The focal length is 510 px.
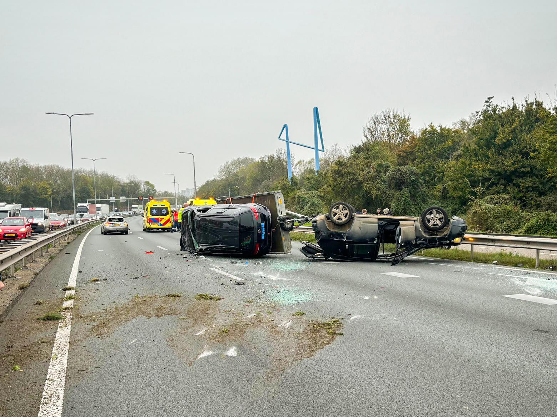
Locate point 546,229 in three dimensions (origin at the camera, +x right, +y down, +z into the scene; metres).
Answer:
(14.88, 1.18, 28.00)

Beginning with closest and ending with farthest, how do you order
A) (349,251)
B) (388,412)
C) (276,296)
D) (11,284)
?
(388,412), (276,296), (11,284), (349,251)

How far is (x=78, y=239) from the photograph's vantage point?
31.8 meters

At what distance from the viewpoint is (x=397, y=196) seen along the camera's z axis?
39019 millimetres

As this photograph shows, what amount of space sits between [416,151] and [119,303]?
41.1 m

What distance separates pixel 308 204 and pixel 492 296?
39.3 meters

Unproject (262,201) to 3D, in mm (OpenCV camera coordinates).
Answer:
(-504, -235, 16249)

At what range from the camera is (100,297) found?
358 inches

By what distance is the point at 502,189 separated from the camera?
114 ft

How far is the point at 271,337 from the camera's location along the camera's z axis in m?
6.01

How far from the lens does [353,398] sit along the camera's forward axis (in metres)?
4.11

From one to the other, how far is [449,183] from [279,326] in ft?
113

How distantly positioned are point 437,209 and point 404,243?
123cm

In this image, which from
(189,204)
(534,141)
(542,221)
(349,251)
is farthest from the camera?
(534,141)

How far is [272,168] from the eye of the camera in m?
68.1

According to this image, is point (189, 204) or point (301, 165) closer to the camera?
point (189, 204)

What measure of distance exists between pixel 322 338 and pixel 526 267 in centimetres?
897

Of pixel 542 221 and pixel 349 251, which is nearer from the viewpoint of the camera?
pixel 349 251

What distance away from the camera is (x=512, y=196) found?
34091 mm

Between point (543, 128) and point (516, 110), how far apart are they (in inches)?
309

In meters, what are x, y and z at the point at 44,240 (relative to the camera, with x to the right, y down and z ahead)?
(-8.25, 1.13, 17.81)

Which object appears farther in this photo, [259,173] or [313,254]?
[259,173]

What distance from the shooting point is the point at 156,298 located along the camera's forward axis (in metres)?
8.90
